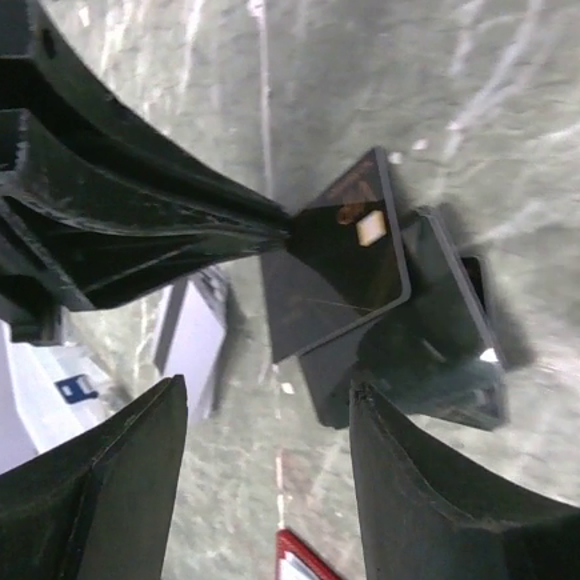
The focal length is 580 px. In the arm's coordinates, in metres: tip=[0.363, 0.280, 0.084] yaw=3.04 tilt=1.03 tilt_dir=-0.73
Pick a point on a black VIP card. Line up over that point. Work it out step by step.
Black VIP card: pixel (336, 276)
Spot straight below the gripper: (426, 337)
Offset right in the image: about -0.040 m
Offset up in the image: about 0.011 m
Image right, in the arm's axes = (cos(yaw), sin(yaw)) = (cos(3.04), sin(3.04)) = (-0.995, 0.101)
Image up, in the arm's axes = (-sin(yaw), cos(yaw)) = (-0.101, -0.995)
Move = offset right * image right + offset up * image up = -0.040 * (-0.995, 0.101) + 0.011 * (-0.101, -0.995) = (0.039, -0.015) m
Target = tip + move = (0.363, 0.280) + (0.039, -0.015) = (0.402, 0.265) m
Length of the move = sqrt(0.039^2 + (-0.015)^2) = 0.042 m
Lined up to begin with (within 0.02 m)? 0.042 >= 0.02, so no
